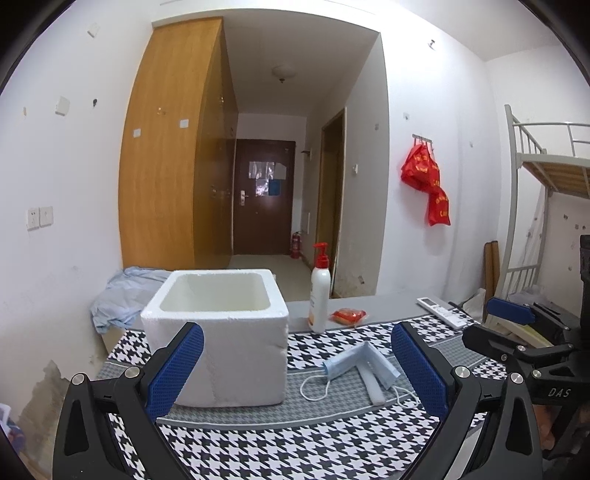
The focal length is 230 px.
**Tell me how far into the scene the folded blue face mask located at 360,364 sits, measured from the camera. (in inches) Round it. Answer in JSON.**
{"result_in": 15}

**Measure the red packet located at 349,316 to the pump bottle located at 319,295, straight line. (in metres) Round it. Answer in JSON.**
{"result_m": 0.12}

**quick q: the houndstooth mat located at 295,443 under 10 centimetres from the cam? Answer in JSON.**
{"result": false}

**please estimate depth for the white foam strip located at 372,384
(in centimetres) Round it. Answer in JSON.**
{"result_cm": 32}

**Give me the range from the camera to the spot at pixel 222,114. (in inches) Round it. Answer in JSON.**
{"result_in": 75}

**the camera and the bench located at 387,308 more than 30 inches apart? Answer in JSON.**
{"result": false}

